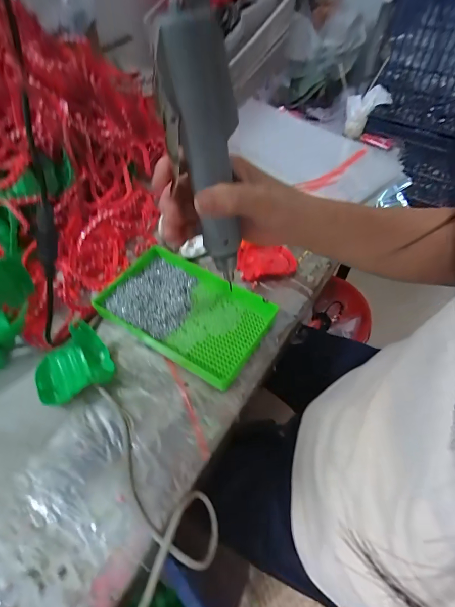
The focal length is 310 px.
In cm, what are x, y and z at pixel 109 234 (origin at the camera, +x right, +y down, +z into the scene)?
(-21.9, -12.4, 58.9)

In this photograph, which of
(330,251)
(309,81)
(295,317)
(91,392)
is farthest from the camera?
(309,81)

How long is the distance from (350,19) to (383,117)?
41.1 centimetres

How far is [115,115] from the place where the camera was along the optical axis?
30.36 inches

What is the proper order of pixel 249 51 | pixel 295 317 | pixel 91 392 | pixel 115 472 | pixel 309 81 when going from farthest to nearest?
pixel 309 81 > pixel 249 51 > pixel 295 317 > pixel 91 392 > pixel 115 472

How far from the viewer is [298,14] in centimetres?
134.6

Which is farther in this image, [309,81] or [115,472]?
[309,81]

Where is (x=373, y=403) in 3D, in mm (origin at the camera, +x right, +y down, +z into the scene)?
(154, 108, 324)

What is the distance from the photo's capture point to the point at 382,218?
0.323 m

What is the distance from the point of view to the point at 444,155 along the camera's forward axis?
53.38 inches

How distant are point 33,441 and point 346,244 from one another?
438 mm

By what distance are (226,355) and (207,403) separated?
7.2 centimetres

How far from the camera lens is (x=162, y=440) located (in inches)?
14.96

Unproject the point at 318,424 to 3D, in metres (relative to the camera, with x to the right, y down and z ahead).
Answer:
(0.120, 0.163, 0.406)

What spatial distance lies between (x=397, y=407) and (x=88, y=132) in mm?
701

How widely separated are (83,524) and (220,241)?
1.120 feet

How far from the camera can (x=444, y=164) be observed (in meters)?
1.375

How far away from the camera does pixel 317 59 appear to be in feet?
5.018

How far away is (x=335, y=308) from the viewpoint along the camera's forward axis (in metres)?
1.075

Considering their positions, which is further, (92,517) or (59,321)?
(59,321)

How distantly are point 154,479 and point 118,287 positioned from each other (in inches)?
11.24

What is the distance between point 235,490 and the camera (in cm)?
53.7

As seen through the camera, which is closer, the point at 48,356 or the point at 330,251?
the point at 330,251
